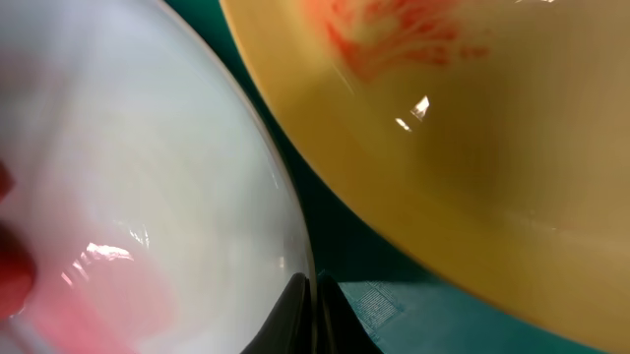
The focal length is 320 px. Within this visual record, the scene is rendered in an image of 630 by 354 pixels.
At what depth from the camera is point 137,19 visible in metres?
0.095

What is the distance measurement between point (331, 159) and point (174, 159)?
0.168ft

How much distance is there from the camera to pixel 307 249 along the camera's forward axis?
0.097 meters

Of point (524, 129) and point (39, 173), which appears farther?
point (39, 173)

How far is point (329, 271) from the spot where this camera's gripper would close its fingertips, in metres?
0.010

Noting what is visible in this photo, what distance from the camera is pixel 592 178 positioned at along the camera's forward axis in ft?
0.249

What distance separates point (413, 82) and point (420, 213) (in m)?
0.036

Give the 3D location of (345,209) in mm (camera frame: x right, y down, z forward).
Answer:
(10, 10, 96)

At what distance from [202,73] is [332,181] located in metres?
0.049

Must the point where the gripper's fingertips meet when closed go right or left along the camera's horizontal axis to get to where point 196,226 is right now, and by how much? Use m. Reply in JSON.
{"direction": "left", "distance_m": 0.039}

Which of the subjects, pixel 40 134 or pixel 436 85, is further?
pixel 40 134

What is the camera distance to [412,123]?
0.084 metres

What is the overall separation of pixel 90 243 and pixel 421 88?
0.430ft

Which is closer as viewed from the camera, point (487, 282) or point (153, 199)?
point (487, 282)

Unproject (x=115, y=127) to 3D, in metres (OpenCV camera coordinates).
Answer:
(-0.066, -0.016, 0.106)

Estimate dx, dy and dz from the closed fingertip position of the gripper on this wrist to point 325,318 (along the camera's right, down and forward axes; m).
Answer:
(0.003, -0.005, -0.027)

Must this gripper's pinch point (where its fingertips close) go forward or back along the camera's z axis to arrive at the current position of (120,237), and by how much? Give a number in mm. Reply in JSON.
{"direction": "forward", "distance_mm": 23}

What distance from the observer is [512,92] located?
7.5 centimetres

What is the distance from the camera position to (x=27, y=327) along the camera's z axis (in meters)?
0.145

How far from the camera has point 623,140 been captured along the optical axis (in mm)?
72

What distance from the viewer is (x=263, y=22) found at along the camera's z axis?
0.271 ft

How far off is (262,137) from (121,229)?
6.8cm

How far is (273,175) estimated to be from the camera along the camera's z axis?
9.5 centimetres

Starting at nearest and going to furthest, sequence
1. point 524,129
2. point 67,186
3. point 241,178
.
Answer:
point 524,129
point 241,178
point 67,186

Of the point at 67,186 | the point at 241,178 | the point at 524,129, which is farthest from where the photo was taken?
the point at 67,186

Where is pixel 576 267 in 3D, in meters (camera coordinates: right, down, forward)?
(0.069, 0.024, 0.082)
